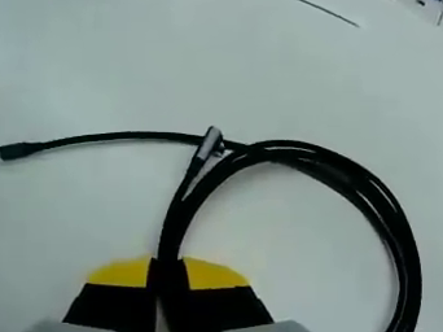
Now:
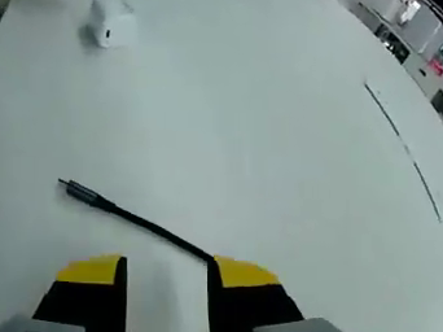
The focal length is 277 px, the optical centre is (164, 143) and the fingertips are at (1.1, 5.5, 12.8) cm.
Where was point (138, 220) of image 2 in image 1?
[66, 141]
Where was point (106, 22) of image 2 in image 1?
out of view
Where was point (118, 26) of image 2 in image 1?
out of view
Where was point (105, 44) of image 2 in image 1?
out of view
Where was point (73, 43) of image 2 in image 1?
out of view
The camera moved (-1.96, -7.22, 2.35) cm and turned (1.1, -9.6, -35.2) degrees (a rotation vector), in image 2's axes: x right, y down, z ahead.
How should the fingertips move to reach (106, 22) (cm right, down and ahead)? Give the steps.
In image 1: out of view, so can't triangulate
Depth: about 22.6 cm
Right of the camera: about -5.1 cm
Down from the camera: about -10.8 cm
From the fingertips = (right, down, depth) - fingertips = (-5.1, -10.8, 22.6) - (1.1, 5.5, 12.8) = (-6.2, -16.3, 9.8) cm
Between the fingers? no
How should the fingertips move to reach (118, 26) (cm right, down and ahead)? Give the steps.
In image 1: out of view, so can't triangulate
Depth: about 23.4 cm
Right of the camera: about -4.2 cm
Down from the camera: about -10.7 cm
From the fingertips = (right, down, depth) - fingertips = (-4.2, -10.7, 23.4) - (1.1, 5.5, 12.8) = (-5.3, -16.2, 10.6) cm
Between the fingers? no
